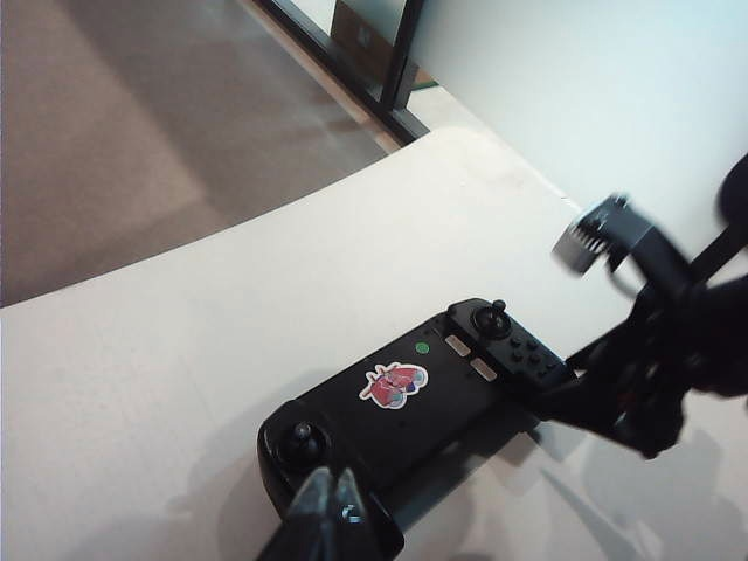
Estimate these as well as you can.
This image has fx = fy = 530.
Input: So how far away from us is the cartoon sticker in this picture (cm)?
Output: 36.2
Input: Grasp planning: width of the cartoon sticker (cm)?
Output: 3.5
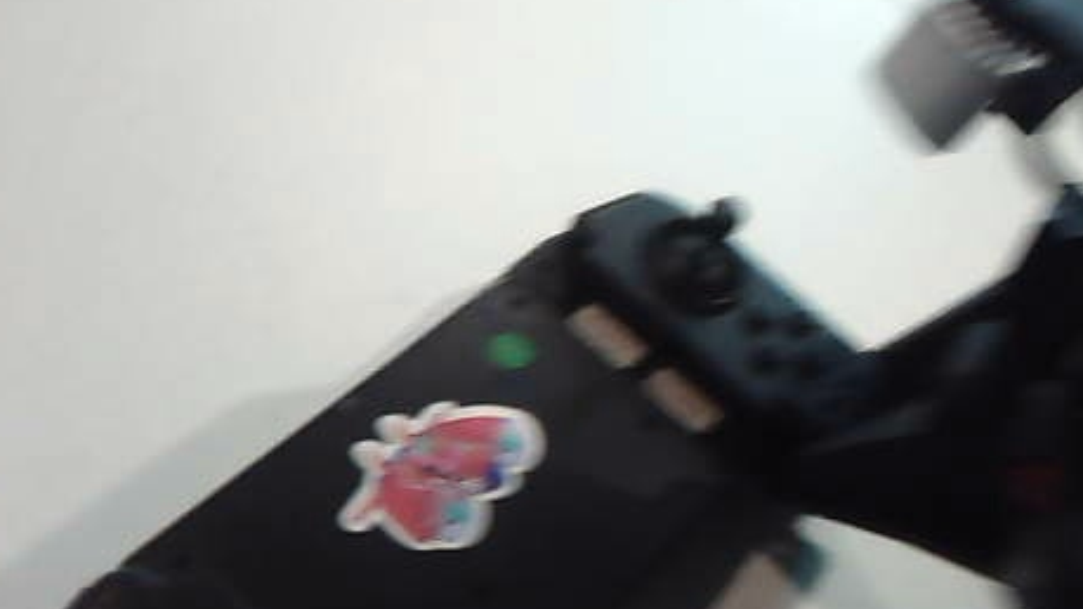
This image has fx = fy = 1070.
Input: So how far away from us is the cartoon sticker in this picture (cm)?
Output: 24.4
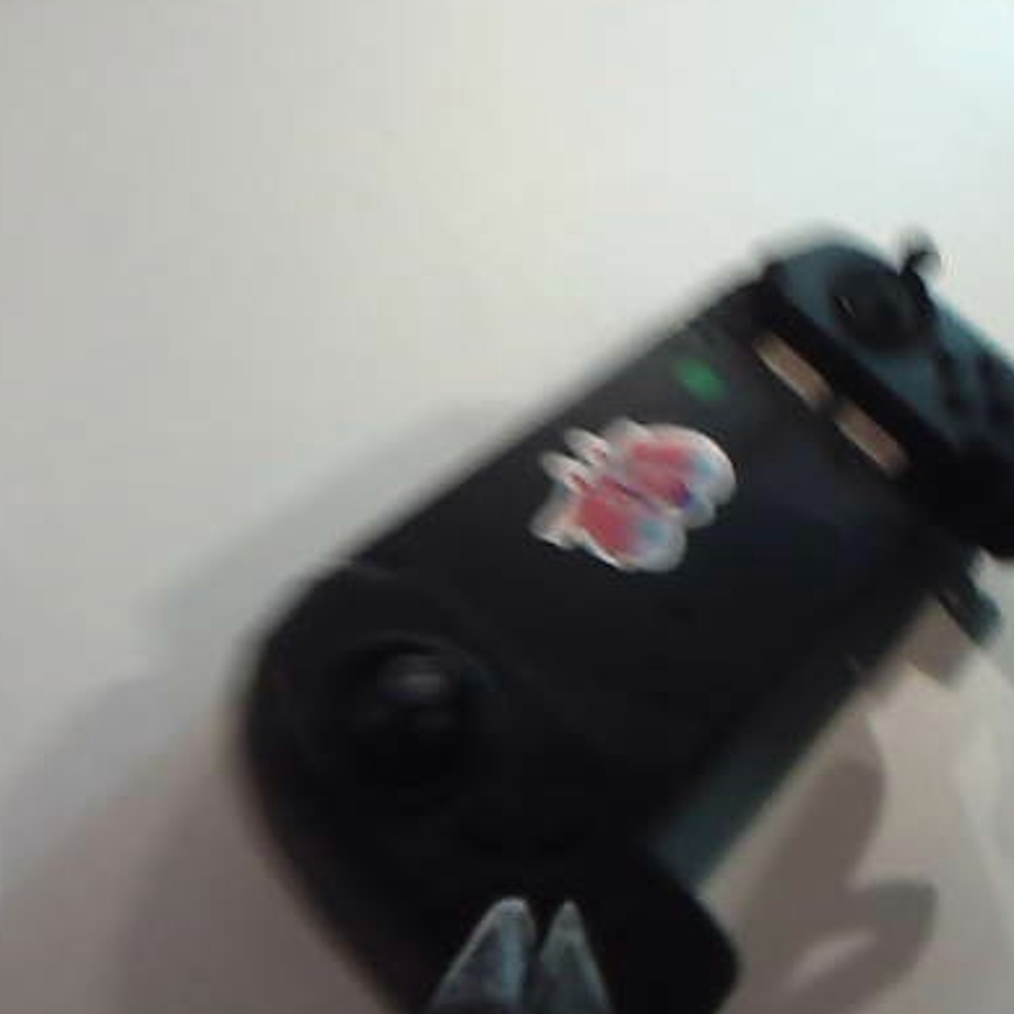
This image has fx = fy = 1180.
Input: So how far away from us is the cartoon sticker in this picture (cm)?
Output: 26.5
